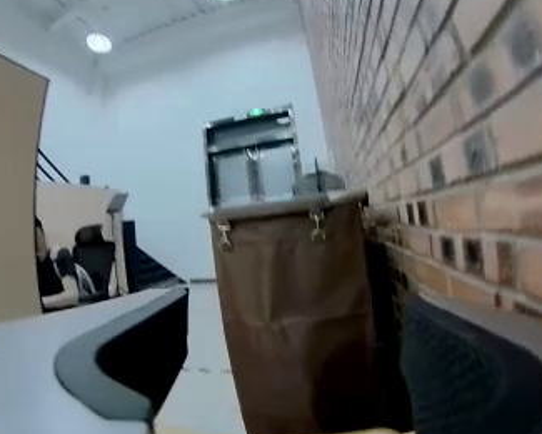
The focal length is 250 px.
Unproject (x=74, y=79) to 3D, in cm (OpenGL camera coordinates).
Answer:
(-473.2, 297.1, -454.5)

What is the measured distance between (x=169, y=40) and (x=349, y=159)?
601.4 centimetres

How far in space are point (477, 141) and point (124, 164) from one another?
6221mm

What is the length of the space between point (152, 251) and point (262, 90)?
4.021 m

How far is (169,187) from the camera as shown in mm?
5049

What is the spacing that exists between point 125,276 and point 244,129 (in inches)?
131.79

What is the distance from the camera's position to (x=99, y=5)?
143.57 inches

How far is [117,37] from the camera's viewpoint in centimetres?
478.1

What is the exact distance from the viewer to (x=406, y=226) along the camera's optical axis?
0.532 meters

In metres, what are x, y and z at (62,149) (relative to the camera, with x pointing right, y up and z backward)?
(-4.533, 1.247, -4.494)

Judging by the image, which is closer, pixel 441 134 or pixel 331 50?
pixel 441 134

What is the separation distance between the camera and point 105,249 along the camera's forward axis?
185.6 cm

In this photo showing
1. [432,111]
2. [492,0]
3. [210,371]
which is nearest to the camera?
[492,0]

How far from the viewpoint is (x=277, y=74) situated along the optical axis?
4.543 m

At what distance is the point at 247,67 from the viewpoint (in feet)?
15.256

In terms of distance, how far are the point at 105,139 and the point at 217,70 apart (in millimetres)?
3158

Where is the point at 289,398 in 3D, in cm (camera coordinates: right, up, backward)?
(3.7, -44.7, -57.0)

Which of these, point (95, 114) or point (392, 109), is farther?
point (95, 114)

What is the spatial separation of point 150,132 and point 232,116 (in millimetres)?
1927

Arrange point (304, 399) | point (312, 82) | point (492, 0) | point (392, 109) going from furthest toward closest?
1. point (312, 82)
2. point (304, 399)
3. point (392, 109)
4. point (492, 0)

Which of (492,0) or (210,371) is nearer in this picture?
(492,0)

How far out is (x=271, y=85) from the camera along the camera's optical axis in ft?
15.036

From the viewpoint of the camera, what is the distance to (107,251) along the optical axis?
1853mm
